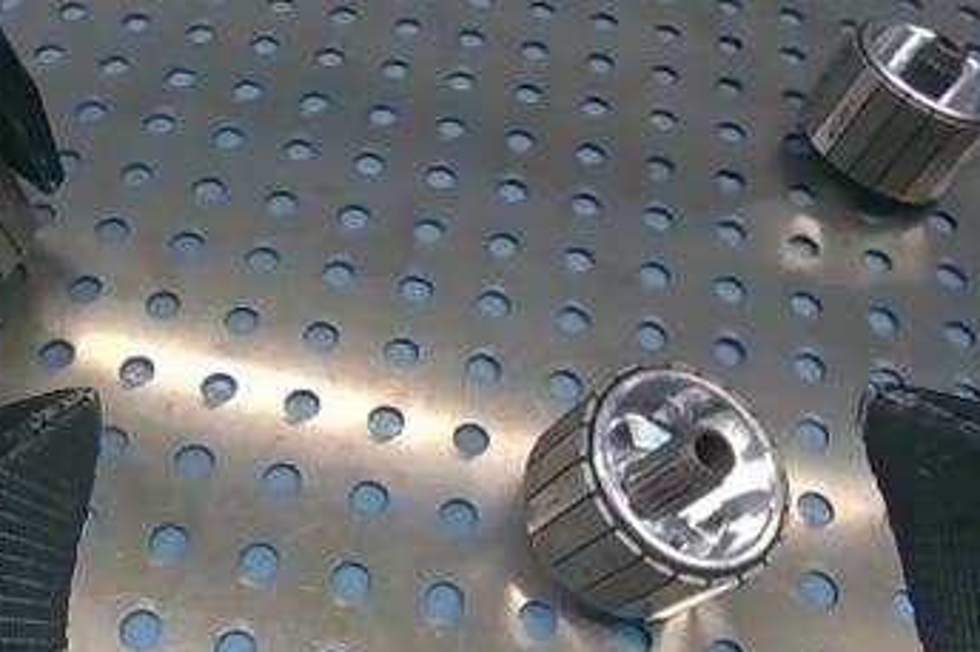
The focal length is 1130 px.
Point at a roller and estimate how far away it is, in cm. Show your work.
Pixel: (653, 488)
Edges: (547, 577), (756, 419)
Apparent span = √((756 − 547)² + (577 − 419)²) = 262 px
Real span ≈ 4.3 cm
Depth = focal length × real span / apparent span = 1130 × 4.3 / 262 = 18.5 cm
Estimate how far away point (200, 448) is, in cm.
20.3
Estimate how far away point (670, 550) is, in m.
0.169
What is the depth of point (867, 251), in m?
0.249
